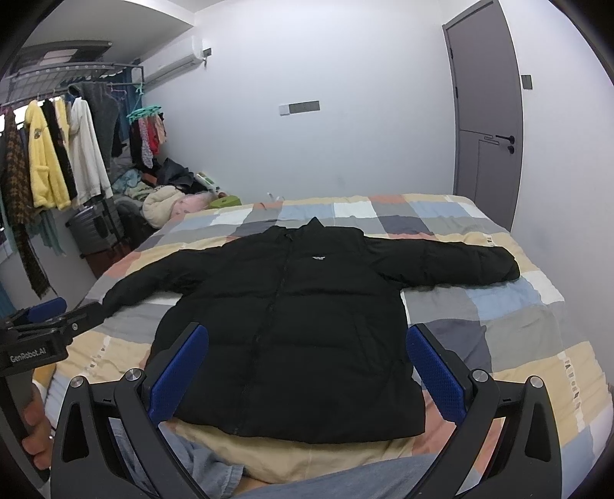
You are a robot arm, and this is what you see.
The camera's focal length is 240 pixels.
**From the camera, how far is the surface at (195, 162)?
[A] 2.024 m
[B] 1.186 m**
[A] 2.024 m

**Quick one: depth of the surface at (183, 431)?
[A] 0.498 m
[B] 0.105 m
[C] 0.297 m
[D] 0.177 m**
[C] 0.297 m

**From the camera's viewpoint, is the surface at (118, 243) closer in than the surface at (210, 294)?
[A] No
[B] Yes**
[A] No

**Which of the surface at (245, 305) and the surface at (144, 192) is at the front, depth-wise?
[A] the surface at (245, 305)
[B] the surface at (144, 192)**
[A] the surface at (245, 305)

